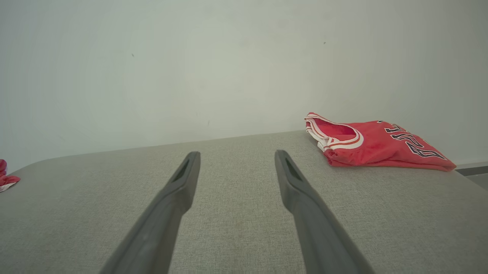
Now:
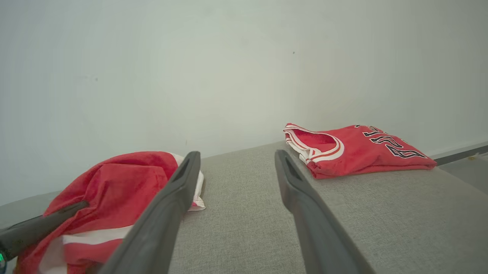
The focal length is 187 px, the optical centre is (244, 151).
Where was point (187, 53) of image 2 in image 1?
[219, 35]
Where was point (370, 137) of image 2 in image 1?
[391, 134]
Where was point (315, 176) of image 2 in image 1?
[331, 163]
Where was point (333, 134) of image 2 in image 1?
[354, 127]
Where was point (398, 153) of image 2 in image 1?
[417, 152]
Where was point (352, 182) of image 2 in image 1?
[366, 173]
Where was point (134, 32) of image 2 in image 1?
[172, 10]
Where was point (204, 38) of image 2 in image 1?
[237, 22]
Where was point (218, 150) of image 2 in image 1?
[237, 134]
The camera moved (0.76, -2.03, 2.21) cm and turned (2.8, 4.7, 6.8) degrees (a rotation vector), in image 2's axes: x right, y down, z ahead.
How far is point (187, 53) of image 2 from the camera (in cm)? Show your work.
In image 1: (219, 35)
Lens distortion: small
Corrected for the turn = (219, 35) rotated by (-2.8, -4.7, -6.8) degrees = (191, 50)
Parallax in x = 191 - 187 = 4 px, too small to triangulate
Estimated depth ≈ 52.5 cm
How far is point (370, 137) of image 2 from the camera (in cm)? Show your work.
In image 1: (391, 134)
Lens distortion: small
Corrected for the turn = (391, 134) rotated by (-2.8, -4.7, -6.8) degrees = (365, 129)
Parallax in y = 129 - 137 = -8 px, too small to triangulate
Estimated depth ≈ 33.6 cm
